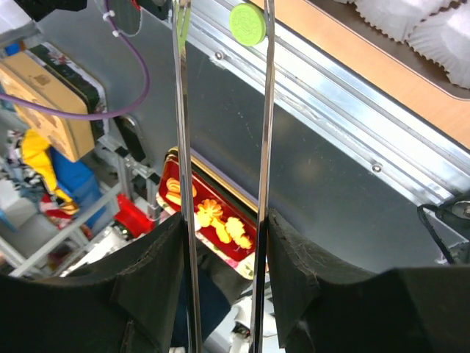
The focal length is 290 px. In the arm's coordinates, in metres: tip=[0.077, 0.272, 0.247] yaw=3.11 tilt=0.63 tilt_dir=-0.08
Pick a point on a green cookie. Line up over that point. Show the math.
Green cookie: at (247, 23)
Going straight down, the gripper lands at: (370, 53)
Offset right in the picture ≈ -0.131 m
Offset up in the picture ≈ 0.001 m
Picture right, in the arm's axes = (cos(yaw), sin(yaw)) = (cos(3.11), sin(3.11)) = (-1.000, 0.032)
Picture up, in the arm's axes = (-sin(yaw), cos(yaw)) = (-0.032, -1.000)
Move = offset right · picture right + offset up · picture up = -0.131 · (-1.000, 0.032) + 0.001 · (-0.032, -1.000) = (0.131, -0.005) m
Goal = tip + move = (0.077, 0.272) + (0.131, -0.005) = (0.208, 0.267) m
Length of the move = √(0.131² + (-0.005)²) = 0.131 m
Lined up to begin with (within 0.02 m)? 0.131 ≥ 0.02, so no
